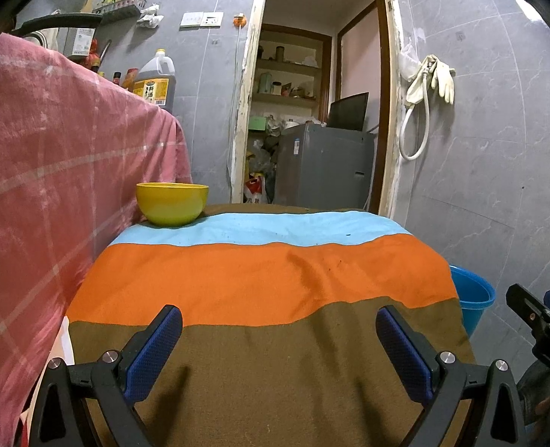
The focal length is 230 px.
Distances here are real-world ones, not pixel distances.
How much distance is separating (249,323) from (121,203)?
330mm

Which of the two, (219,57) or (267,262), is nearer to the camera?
(267,262)

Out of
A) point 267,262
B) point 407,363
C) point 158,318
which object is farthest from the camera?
point 267,262

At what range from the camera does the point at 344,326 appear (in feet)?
0.534

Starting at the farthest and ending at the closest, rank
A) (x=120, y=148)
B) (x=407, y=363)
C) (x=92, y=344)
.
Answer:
(x=120, y=148)
(x=92, y=344)
(x=407, y=363)

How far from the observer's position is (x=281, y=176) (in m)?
1.595

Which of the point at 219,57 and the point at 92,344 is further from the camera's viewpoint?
the point at 219,57

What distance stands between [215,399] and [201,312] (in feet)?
0.273

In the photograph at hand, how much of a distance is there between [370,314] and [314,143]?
1218mm

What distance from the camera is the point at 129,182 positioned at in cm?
36.3

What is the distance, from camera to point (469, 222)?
658 mm

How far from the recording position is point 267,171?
74.51 inches

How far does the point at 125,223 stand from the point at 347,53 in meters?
2.231

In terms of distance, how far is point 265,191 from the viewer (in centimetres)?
188.2

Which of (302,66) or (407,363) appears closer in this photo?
(407,363)

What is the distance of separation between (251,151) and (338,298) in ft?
5.828

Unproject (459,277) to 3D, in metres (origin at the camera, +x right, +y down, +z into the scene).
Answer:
(0.519, 0.141, 0.484)

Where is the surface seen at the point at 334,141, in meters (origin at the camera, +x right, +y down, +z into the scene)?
(0.348, -0.493, 1.279)

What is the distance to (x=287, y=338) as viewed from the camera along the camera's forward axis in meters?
0.157

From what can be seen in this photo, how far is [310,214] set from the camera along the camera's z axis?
47.6 cm

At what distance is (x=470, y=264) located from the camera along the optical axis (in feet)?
2.090

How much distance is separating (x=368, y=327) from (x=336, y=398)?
6.8cm

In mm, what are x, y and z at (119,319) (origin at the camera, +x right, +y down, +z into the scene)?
(-131, 77, 149)
